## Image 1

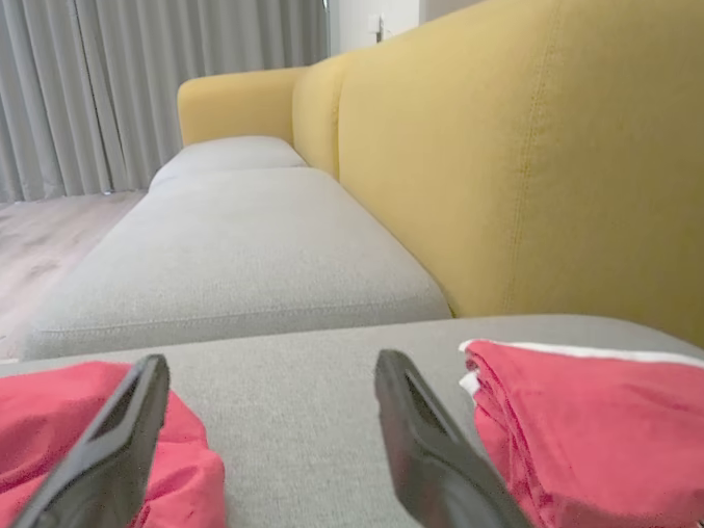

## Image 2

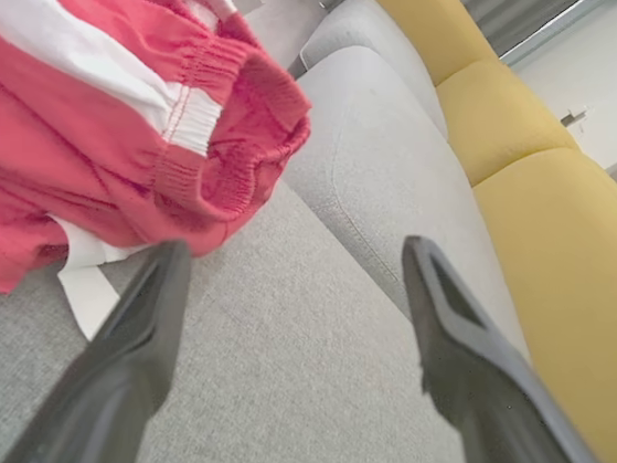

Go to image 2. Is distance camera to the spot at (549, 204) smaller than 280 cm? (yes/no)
Yes.

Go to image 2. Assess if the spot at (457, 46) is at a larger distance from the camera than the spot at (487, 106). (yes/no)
Yes.

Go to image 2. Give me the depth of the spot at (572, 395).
90.3 cm.

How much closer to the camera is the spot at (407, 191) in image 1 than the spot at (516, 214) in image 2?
54.6 cm.

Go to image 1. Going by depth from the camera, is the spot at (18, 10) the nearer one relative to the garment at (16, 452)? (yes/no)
No.

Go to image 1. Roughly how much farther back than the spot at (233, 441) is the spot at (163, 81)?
308.8 cm.

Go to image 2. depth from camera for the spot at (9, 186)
18.0 cm.

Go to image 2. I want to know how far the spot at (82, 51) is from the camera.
16.9 cm.

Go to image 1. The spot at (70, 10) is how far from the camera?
314.7 cm.

